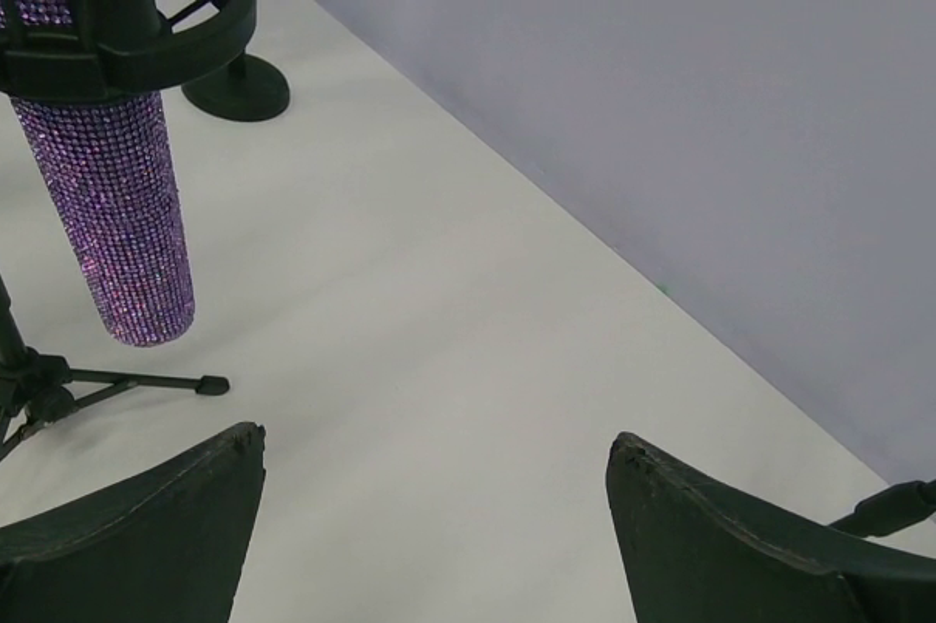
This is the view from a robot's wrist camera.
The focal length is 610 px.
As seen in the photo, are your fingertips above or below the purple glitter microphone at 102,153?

Below.

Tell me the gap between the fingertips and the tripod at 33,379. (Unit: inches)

Around 11.5 inches.

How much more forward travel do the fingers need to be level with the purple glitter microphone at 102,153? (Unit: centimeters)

Around 7.6 centimeters.

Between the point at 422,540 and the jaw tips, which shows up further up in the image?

The jaw tips.

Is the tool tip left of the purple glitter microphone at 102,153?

No.

